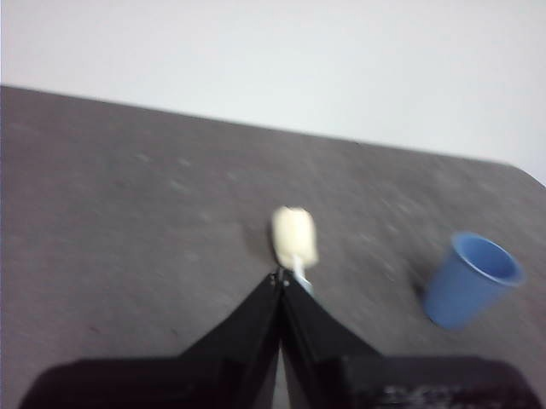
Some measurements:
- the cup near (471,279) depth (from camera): 43.4 cm
